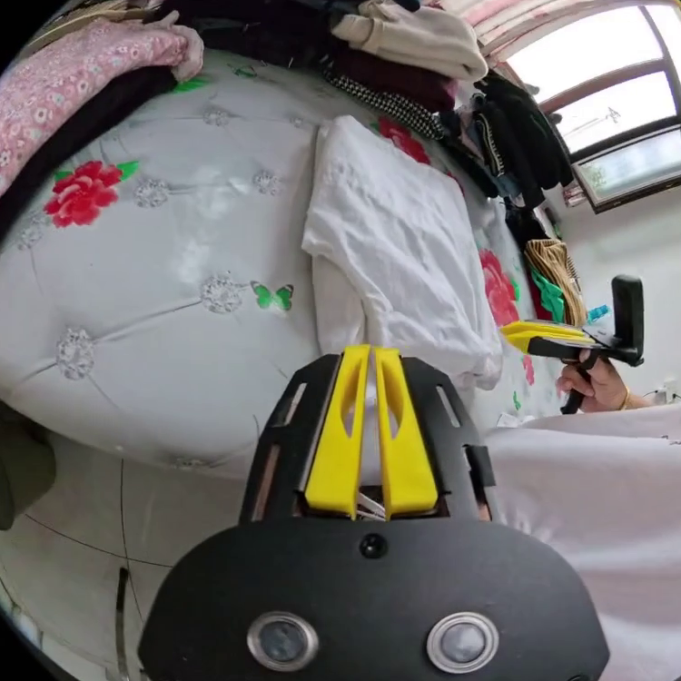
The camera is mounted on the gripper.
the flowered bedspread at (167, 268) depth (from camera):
17.7 cm
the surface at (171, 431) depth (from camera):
15.9 cm
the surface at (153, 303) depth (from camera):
16.6 cm
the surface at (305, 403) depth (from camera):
8.9 cm
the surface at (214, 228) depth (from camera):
20.4 cm
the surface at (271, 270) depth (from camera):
22.4 cm
